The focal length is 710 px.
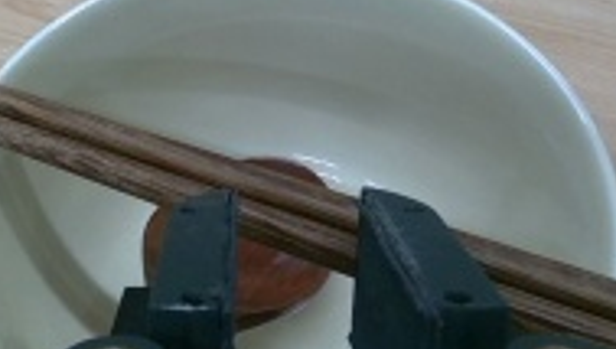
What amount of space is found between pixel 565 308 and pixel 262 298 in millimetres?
59

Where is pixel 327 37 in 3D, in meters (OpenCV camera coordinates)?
(0.004, -0.032, 0.167)

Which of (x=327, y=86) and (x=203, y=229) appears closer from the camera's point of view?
(x=203, y=229)

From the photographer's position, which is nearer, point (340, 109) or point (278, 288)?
point (278, 288)

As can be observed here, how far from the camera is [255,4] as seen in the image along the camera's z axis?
6.42 inches

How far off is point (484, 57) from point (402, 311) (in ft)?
0.28

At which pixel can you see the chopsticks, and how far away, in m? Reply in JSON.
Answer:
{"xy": [37, 138], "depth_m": 0.119}

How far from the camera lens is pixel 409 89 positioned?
16.7cm

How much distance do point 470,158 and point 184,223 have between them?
88 mm

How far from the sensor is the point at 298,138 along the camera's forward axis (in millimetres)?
185

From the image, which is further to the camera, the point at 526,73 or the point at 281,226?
the point at 526,73

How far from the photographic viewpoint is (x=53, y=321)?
0.457ft

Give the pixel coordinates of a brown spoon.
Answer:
(265,252)

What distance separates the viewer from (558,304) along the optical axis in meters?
0.10

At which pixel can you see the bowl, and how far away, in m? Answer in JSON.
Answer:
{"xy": [457, 138], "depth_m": 0.163}

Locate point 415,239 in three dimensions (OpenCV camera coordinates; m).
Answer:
(0.013, 0.008, 0.090)

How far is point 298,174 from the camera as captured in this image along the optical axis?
185 mm

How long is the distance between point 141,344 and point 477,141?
106 mm

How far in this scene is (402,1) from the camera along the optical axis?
157 mm

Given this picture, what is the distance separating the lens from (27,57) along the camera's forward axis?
0.461 ft
